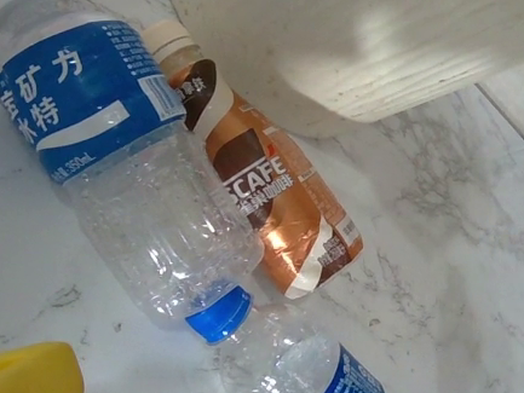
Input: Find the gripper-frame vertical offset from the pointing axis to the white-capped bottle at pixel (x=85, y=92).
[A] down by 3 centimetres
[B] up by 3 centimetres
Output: B
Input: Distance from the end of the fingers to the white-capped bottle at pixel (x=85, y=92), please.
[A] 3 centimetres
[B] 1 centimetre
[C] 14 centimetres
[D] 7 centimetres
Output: C
